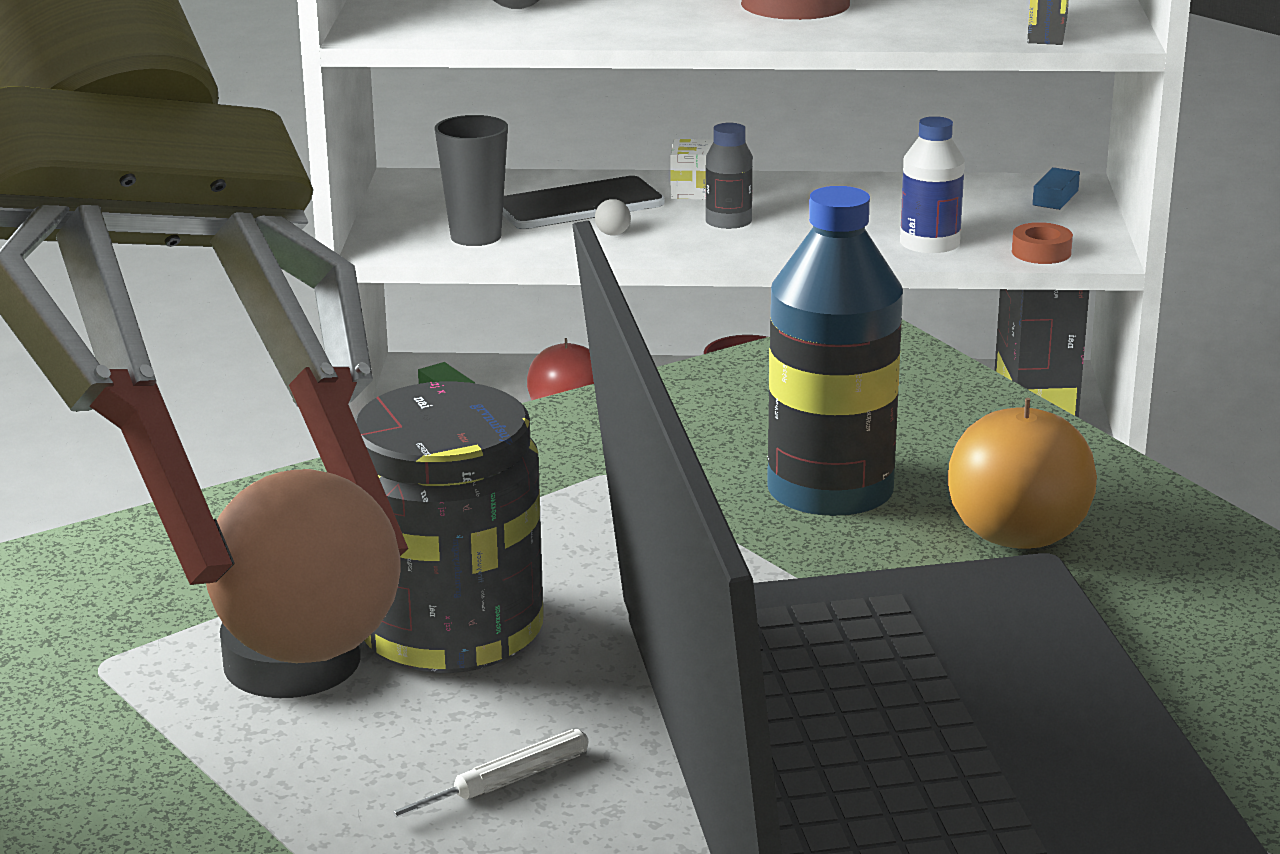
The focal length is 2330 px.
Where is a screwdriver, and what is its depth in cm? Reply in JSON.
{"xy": [510, 768], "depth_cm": 99.1}
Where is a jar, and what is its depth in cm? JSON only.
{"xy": [458, 524], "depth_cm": 103.6}
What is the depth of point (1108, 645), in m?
1.071
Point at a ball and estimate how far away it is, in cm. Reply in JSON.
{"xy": [305, 566], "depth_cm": 65.6}
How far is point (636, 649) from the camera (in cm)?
109.3
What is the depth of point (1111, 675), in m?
1.048
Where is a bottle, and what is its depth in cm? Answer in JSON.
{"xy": [834, 364], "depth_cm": 117.2}
